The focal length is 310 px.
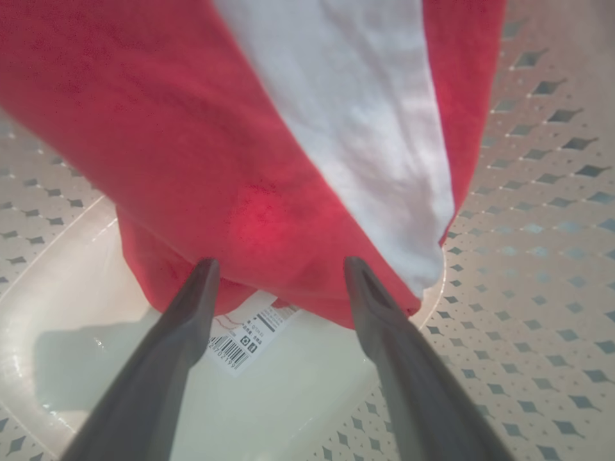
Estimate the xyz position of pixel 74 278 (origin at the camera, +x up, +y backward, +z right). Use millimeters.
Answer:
(-27, -166, -131)

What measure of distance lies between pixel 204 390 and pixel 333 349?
0.08m

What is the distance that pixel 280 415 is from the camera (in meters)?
0.18

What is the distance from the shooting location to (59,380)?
163 mm

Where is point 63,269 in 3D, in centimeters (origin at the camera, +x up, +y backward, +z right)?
(-2.2, -16.3, -13.6)

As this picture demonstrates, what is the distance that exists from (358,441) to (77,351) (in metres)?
0.16

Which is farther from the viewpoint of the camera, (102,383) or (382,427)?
(102,383)

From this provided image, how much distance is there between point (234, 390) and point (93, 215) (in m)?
0.13

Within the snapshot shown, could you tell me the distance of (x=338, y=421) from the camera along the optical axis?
16.4 centimetres

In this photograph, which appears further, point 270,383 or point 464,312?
point 270,383

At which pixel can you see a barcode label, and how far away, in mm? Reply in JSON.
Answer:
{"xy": [243, 332], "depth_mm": 176}

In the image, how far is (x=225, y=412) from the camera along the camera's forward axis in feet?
0.57

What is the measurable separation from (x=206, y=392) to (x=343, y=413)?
78 millimetres

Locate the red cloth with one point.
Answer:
(186,128)

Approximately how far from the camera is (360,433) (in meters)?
0.15

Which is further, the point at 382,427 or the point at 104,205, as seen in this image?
the point at 104,205

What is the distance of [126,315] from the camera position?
177mm

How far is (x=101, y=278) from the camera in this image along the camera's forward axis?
0.17 meters

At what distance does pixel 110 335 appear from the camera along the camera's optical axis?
6.85 inches

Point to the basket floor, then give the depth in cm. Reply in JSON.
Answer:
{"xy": [295, 391], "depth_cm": 18.5}
